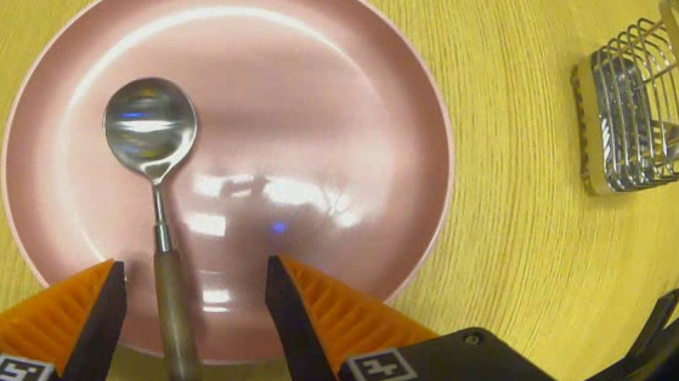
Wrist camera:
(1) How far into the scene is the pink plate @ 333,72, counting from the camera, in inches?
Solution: 7.1 inches
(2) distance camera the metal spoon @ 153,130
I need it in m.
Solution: 0.153 metres
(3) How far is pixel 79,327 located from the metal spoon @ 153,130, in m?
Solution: 0.100 metres
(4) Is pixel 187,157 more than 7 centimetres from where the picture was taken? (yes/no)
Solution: Yes
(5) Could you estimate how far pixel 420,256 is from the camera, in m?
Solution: 0.163 metres
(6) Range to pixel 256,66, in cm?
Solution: 17.3 centimetres
